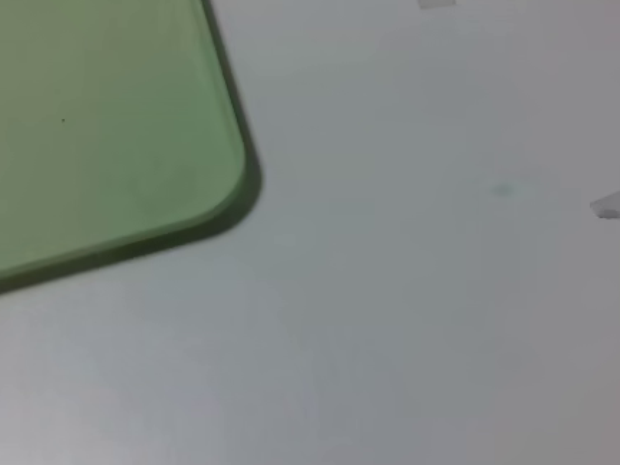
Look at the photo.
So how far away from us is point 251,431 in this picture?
~361 mm
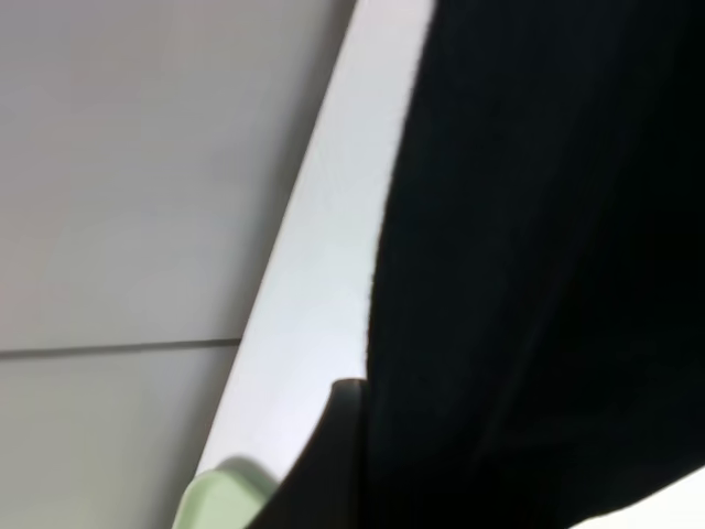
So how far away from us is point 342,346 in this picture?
~333 mm
